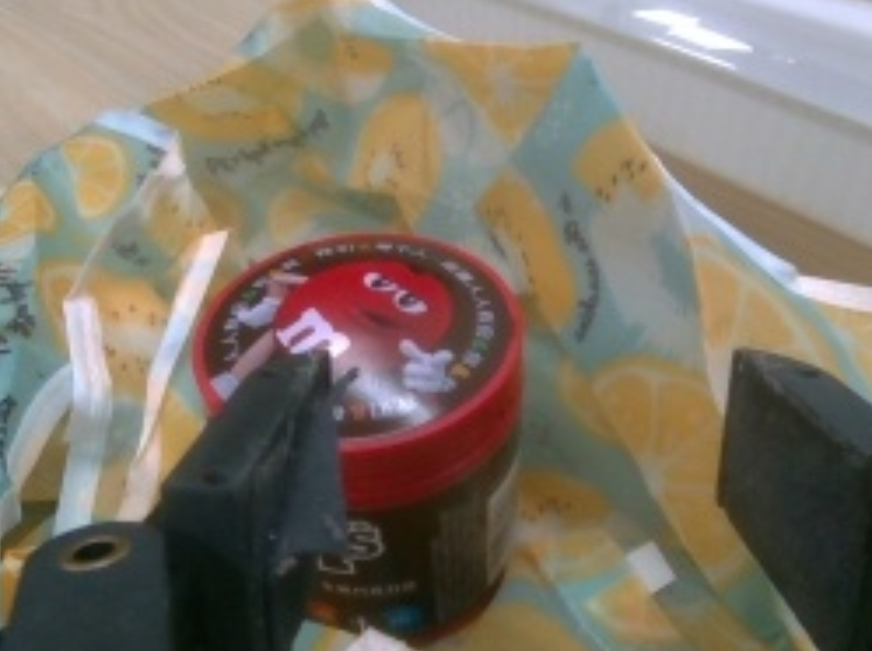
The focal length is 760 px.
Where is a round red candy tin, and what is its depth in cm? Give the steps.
Location: (393, 299)
Edges: (346, 625), (363, 237)
Span in pixels = √((363 − 346)² + (625 − 237)²) = 388 px
Real span ≈ 8.2 cm
Depth = focal length × real span / span in pixels = 760 × 8.2 / 388 = 16.1 cm
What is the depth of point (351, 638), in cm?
15.2
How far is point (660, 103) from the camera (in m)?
0.25
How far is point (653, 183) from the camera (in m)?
0.14
